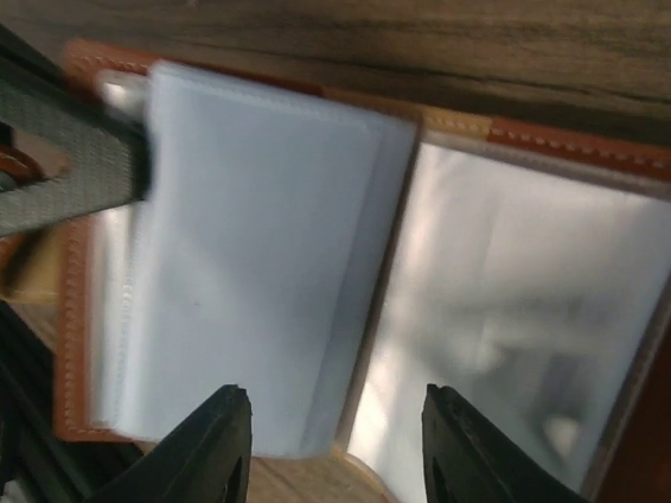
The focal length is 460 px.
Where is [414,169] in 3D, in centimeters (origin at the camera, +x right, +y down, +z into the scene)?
(1.9, -2.0, 11.2)

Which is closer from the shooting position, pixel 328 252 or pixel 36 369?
pixel 328 252

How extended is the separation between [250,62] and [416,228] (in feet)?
0.312

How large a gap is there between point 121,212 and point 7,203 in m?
0.024

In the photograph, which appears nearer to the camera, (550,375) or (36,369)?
(550,375)

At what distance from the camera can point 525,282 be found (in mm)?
95

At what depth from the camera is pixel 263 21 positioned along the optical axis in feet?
0.526

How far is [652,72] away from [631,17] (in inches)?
0.51

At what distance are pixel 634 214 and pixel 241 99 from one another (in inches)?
3.16

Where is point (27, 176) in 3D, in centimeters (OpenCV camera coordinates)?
(-7.4, -1.8, 10.9)

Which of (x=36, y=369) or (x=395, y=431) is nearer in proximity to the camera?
(x=395, y=431)

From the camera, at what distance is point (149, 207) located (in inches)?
4.11

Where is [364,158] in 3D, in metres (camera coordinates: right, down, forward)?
(0.007, -0.021, 0.105)

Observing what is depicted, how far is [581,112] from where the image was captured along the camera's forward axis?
0.101m

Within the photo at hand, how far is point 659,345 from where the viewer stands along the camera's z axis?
0.276 feet

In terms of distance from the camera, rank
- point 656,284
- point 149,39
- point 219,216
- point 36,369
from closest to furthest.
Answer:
point 656,284 → point 219,216 → point 149,39 → point 36,369

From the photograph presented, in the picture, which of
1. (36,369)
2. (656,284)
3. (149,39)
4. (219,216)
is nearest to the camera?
(656,284)

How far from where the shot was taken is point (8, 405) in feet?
0.961

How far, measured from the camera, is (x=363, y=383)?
12.8 centimetres

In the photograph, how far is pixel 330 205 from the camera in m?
0.106

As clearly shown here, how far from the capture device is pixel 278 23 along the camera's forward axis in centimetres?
15.6

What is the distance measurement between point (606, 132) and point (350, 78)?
7.2cm
